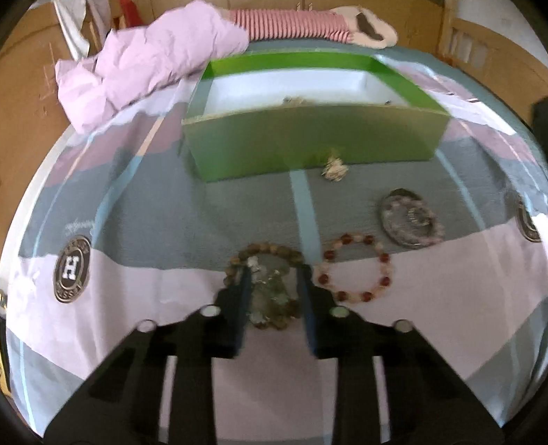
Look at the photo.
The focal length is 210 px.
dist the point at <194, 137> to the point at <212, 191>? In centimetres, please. 5.6 centimetres
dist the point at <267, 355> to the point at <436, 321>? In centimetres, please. 13.0 centimetres
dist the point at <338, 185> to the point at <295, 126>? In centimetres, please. 6.8 centimetres
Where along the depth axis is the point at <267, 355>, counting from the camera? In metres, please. 0.118 metres
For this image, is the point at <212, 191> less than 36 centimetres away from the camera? yes
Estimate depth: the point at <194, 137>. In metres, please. 0.153 metres
